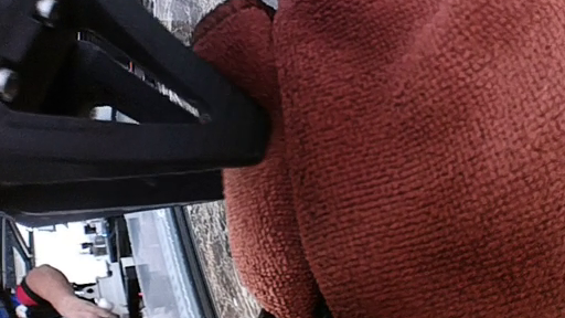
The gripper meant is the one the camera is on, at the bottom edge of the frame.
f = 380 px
> From the wrist cam's point of view, where is the cloth at (455, 64) relative to the gripper's aim, horizontally and vertically, in cm? Answer in a sentence.
You point straight at the cloth at (455, 64) after moving 2.9 centimetres to the right and 6.8 centimetres up.
> Estimate the distance between the camera and the cloth at (455, 64). I need it in cm. Answer in a sentence.
The camera sees the cloth at (455, 64) at a depth of 6.7 centimetres.
